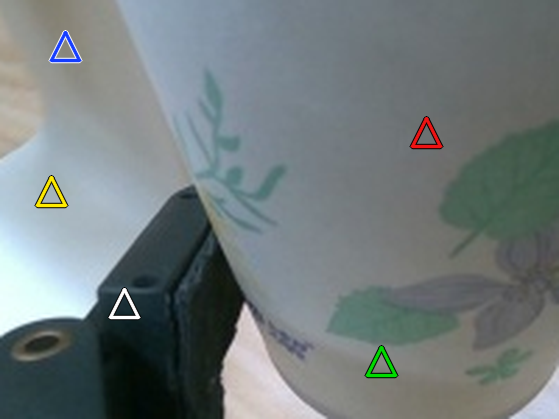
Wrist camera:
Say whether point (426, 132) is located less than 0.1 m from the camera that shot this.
yes
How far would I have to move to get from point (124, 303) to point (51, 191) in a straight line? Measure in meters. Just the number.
0.194
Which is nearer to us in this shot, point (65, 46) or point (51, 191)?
point (65, 46)
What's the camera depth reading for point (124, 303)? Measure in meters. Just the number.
0.072
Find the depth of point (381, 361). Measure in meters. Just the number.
0.071
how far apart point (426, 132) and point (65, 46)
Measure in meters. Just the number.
0.177
